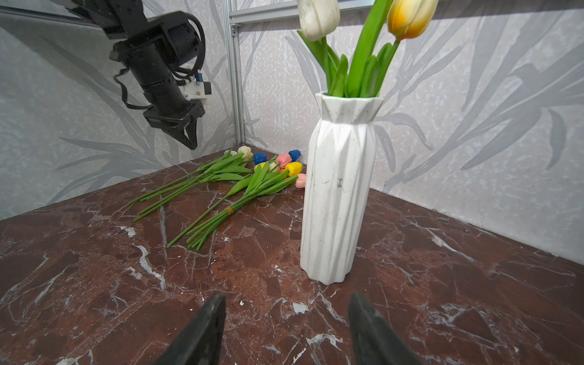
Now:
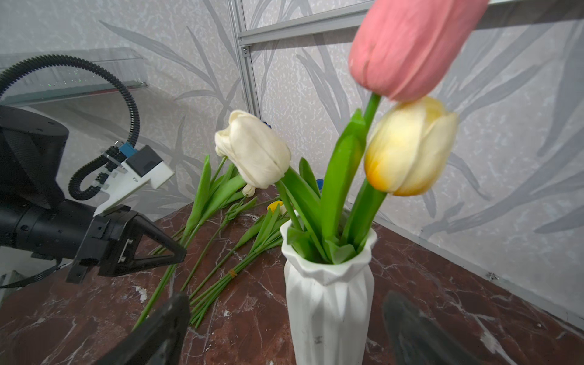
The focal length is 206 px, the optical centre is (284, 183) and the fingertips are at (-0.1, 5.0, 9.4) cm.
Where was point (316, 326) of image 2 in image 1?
[341, 165]
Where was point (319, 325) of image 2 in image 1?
[343, 164]
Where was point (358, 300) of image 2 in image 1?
[371, 141]
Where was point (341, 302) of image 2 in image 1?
[361, 139]
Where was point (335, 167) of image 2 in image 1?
[373, 14]
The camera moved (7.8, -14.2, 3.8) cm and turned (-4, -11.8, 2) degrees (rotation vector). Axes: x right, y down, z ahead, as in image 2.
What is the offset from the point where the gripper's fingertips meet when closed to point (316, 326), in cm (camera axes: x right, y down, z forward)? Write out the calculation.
Same point in image 1: (341, 165)
Lens distortion: small
Without the rotation = (341, 165) rotated by (4, 11.8, -2) degrees = (390, 145)
Disparity in y = 145 - 326 = -181 px
Pixels from centre = 145 - 183 = -38 px
Depth = (focal length * move down - pixels from centre * move ahead) / disparity = (206 * (-14.2) - (-38) * 3.8) / (-181) = (-2925.2 - (-144.4)) / (-181) = -2780.8 / (-181) = 15.4 cm
Right of the camera: about 2.4 cm
Down from the camera: about 10.0 cm
Offset = (right, down, depth) - fingertips = (2.4, 10.0, 15.4) - (-0.1, 5.0, 9.4) = (2.5, 5.0, 6.0) cm
If I closed now, would that point be between the fingertips? no
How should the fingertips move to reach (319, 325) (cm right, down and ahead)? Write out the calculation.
Same point in image 1: (343, 164)
Lens distortion: small
Without the rotation = (343, 164) rotated by (4, 11.8, -2) degrees = (392, 144)
Disparity in y = 144 - 325 = -181 px
Pixels from centre = 144 - 183 = -39 px
Depth = (focal length * move down - pixels from centre * move ahead) / disparity = (206 * (-14.2) - (-39) * 3.8) / (-181) = (-2925.2 - (-148.2)) / (-181) = -2777 / (-181) = 15.3 cm
Right of the camera: about 2.6 cm
Down from the camera: about 9.8 cm
Offset = (right, down, depth) - fingertips = (2.6, 9.8, 15.3) - (-0.1, 5.0, 9.4) = (2.7, 4.8, 5.9) cm
If I closed now, would that point be between the fingertips? no
